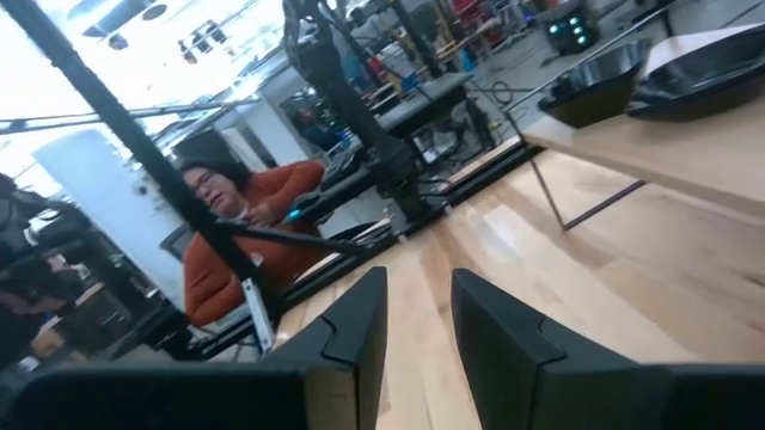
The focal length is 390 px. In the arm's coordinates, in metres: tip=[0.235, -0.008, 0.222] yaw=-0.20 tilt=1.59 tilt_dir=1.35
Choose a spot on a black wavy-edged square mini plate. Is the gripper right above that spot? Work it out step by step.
Black wavy-edged square mini plate: pixel (710, 79)
Where the gripper would land: below the image
Offset right in the image ≈ 0.215 m
Offset up in the image ≈ 0.187 m
Image right, in the arm's axes = (cos(yaw), sin(yaw)) = (cos(-0.20), sin(-0.20)) = (0.980, -0.199)
Image up, in the arm's axes = (-sin(yaw), cos(yaw)) = (0.199, 0.980)
Move = offset right * image right + offset up * image up = 0.215 * (0.980, -0.199) + 0.187 * (0.199, 0.980) = (0.248, 0.140) m
Target = tip + move = (0.235, -0.008) + (0.248, 0.140) = (0.483, 0.132) m
Length of the move = sqrt(0.248^2 + 0.140^2) = 0.285 m
Lined up (within 0.02 m)? 0.285 >= 0.02, so no
